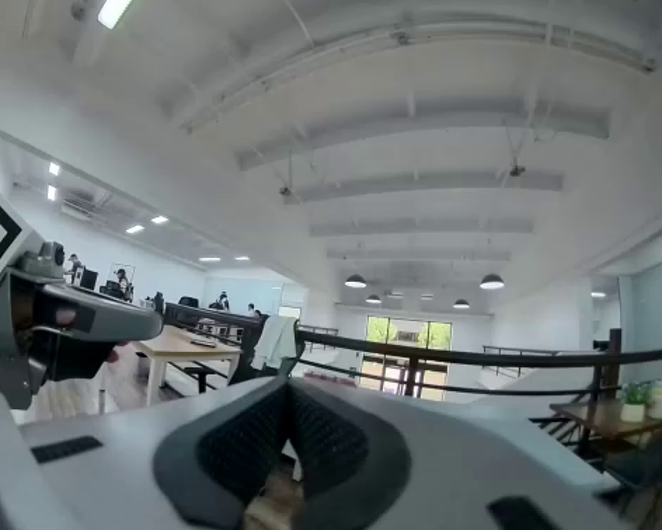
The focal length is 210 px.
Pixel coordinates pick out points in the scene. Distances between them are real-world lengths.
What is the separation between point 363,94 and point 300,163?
1655 millimetres

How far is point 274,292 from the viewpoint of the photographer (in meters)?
6.059

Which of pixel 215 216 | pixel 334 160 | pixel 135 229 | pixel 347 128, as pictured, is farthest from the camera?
pixel 135 229

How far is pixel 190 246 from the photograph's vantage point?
18.399 feet

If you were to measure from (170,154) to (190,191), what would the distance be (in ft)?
1.999

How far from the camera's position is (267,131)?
283.1 cm

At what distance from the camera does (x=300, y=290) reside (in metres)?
6.327

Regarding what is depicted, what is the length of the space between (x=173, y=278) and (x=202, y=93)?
18.087 feet

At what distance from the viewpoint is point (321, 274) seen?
681.3 centimetres

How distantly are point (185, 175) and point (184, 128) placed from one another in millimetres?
712

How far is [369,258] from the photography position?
21.270 feet

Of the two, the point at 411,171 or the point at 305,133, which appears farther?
the point at 411,171

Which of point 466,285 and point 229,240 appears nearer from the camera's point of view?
point 229,240

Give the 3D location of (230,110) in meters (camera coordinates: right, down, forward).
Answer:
(-1.160, -1.947, 2.115)

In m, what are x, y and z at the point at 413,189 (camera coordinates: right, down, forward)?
(1.547, -1.393, 3.831)

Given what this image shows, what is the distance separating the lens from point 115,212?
14.159ft

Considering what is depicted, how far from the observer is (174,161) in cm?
235.8

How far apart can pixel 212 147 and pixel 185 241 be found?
150.21 inches

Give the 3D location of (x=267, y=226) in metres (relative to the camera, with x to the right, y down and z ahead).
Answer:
(-1.365, -0.850, 4.410)

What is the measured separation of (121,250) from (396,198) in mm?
7298

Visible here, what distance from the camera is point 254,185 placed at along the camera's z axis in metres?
3.922

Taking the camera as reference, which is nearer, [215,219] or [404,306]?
[215,219]

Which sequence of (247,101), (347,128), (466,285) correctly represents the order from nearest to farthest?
1. (247,101)
2. (347,128)
3. (466,285)
